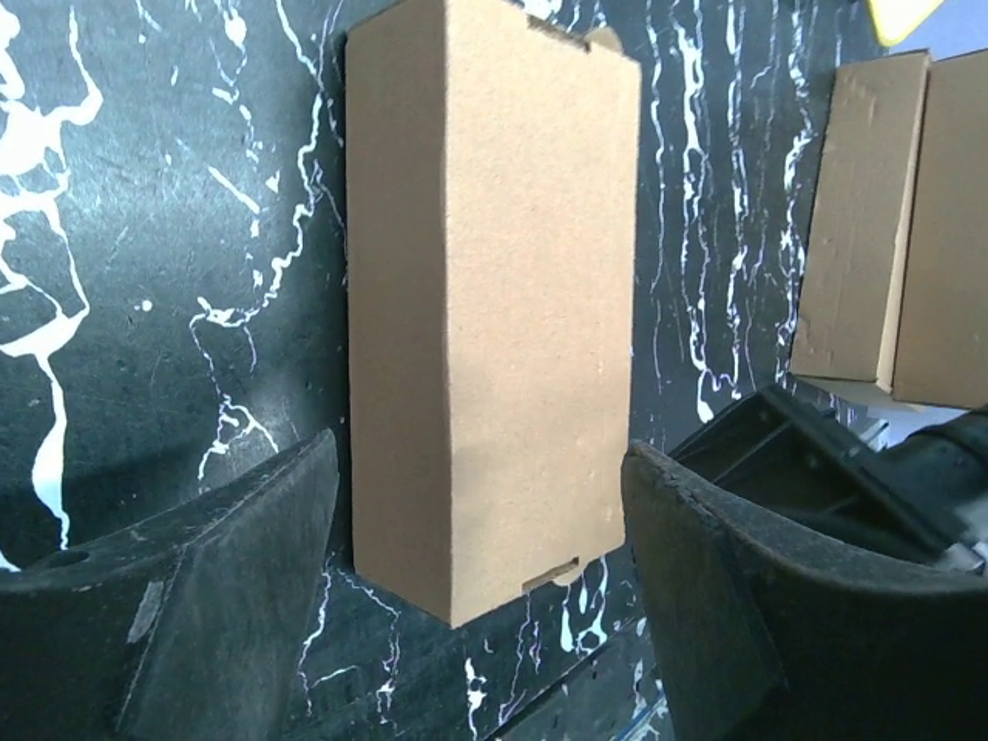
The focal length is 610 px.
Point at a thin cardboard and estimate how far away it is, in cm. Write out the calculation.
Pixel: (942, 363)
Edge pixels: (940, 62), (940, 405)
Span in pixels = 405 - 62 = 343 px
Actual span ≈ 25.8 cm
Depth = focal length · actual span / span in pixels = 610 · 25.8 / 343 = 45.9 cm
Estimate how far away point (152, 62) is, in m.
0.155
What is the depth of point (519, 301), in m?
0.184
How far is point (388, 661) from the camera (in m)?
0.229
